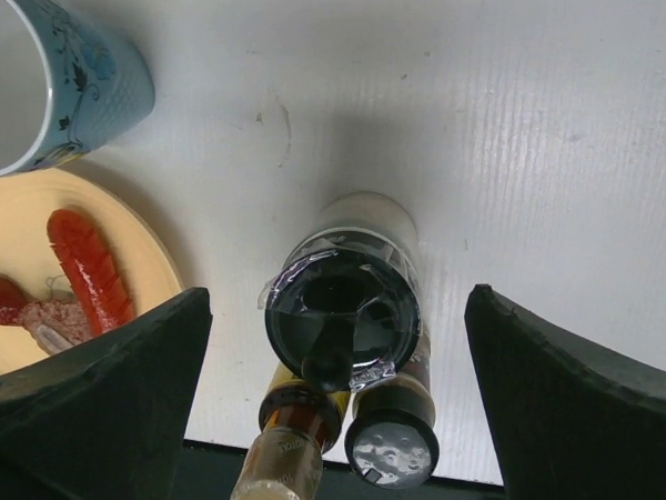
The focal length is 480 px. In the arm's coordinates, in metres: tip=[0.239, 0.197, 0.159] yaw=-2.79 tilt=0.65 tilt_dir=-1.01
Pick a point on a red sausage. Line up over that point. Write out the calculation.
Red sausage: at (78, 245)
Going straight down, the gripper lands at: (351, 265)
Gap right in the picture: about -0.179 m
Gap up in the picture: about -0.021 m, after correcting for the viewing angle (in raw pixels, the point is above the landing spot)
Picture right, in the arm's axes = (cos(yaw), sin(yaw)) = (cos(-2.79), sin(-2.79)) = (-0.939, -0.344)
Picture up, in the arm's axes = (-sin(yaw), cos(yaw)) = (0.344, -0.939)
Move = gap right * picture right + gap up * picture up = -0.179 * (-0.939, -0.344) + (-0.021) * (0.344, -0.939) = (0.161, 0.081) m
New position = tip + move = (0.239, 0.197) + (0.161, 0.081) = (0.400, 0.278) m
Distance to move = sqrt(0.161^2 + 0.081^2) = 0.180 m
Lined up before the move (within 0.02 m)? 0.180 >= 0.02, so no
